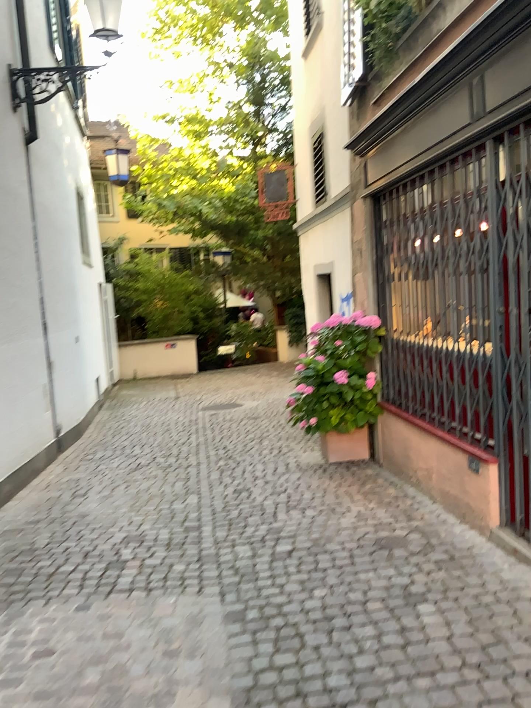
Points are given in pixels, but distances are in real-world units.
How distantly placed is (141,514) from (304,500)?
1.17 metres

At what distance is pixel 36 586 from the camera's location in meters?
3.13

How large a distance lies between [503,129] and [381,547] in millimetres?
2282

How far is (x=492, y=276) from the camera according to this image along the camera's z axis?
10.0 feet

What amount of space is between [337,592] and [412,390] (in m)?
1.85

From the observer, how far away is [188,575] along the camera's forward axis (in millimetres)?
3180

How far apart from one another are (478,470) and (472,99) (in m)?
1.97

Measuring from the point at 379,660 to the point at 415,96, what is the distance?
297 cm

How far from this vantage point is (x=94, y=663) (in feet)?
7.76

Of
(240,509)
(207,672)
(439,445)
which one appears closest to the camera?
(207,672)

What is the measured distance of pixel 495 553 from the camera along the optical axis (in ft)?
10.1

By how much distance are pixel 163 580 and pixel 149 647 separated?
65cm

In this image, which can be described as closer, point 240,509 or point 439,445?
point 439,445

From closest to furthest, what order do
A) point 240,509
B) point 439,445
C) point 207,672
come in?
1. point 207,672
2. point 439,445
3. point 240,509

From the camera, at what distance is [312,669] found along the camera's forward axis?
2.25 m

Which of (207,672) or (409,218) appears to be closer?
(207,672)

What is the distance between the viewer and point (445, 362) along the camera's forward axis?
3.71 m

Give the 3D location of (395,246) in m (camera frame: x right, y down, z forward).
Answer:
(0.98, -0.75, 4.41)

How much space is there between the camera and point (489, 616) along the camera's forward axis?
8.23 ft

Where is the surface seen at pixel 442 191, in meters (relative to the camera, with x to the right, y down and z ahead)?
(1.07, -0.93, 3.55)

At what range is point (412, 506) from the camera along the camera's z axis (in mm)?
3939

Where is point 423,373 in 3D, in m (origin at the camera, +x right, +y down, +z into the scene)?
(1.10, 0.19, 4.08)
